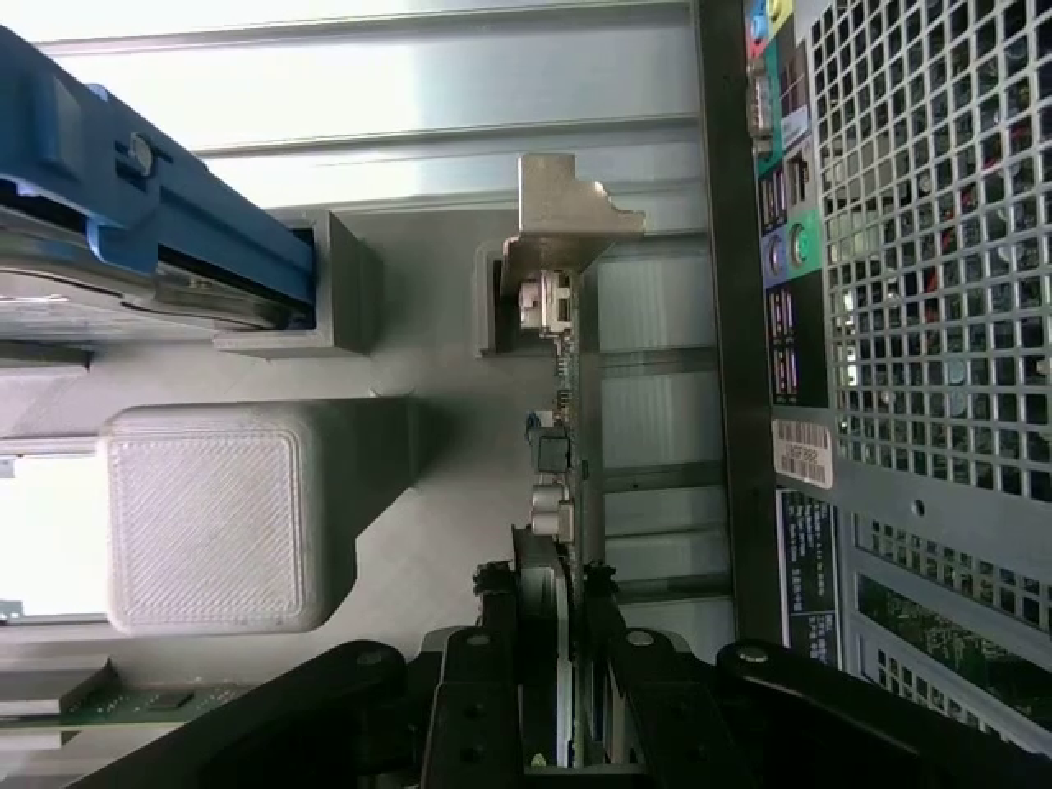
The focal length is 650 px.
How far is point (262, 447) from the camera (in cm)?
7.7
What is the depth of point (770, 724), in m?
0.10
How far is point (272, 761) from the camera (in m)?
0.08
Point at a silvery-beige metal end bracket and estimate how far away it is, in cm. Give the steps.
Location: (571, 222)
Edge pixels: (520, 224), (643, 224)
Span in pixels = 643 − 520 = 123 px
True span ≈ 2.0 cm
Distance = focal length × true span ÷ span in pixels = 650 × 2.0 ÷ 123 = 10.6 cm
